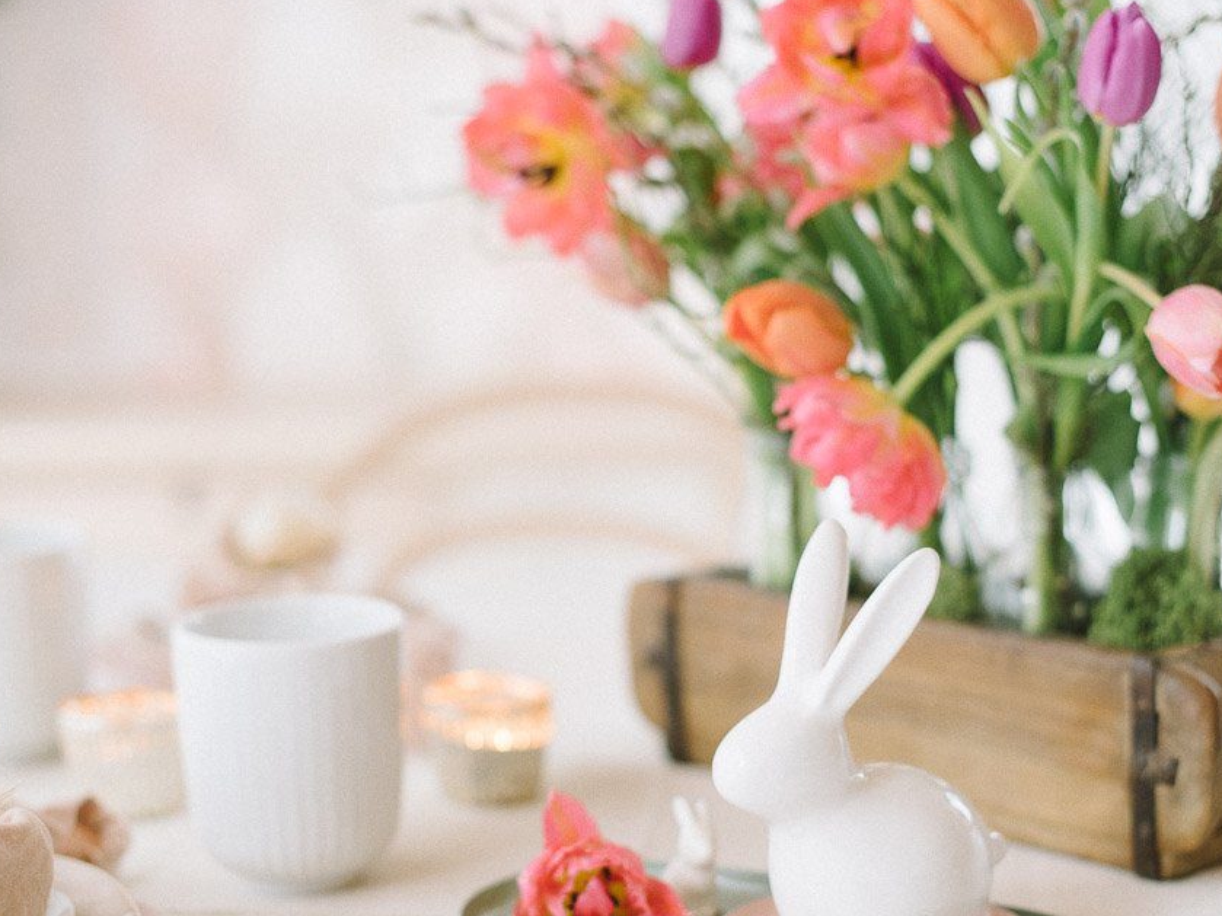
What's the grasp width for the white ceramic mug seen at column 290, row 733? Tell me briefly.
Around 7.6 centimetres across.

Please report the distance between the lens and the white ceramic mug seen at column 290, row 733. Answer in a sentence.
It's about 92.3 centimetres away.

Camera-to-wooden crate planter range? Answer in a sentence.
The camera is 97.5 centimetres from the wooden crate planter.

